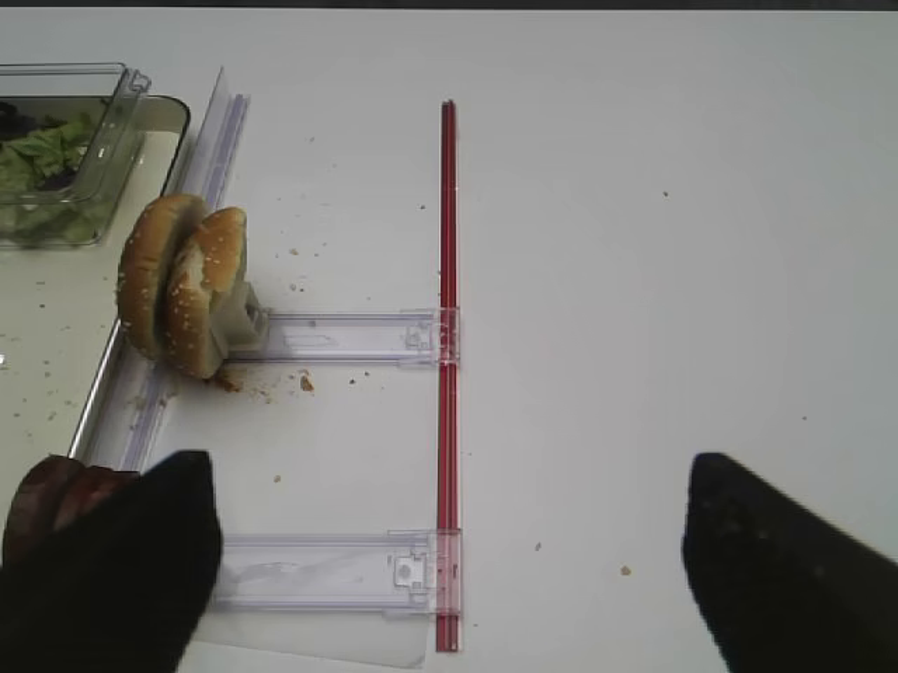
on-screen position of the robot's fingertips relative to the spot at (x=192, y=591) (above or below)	above
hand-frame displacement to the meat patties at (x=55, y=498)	left 0.157 m, down 0.094 m, forward 0.130 m
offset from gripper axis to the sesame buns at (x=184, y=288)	left 0.127 m, down 0.035 m
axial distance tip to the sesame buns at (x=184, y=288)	0.214 m
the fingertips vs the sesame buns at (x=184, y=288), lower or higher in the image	lower
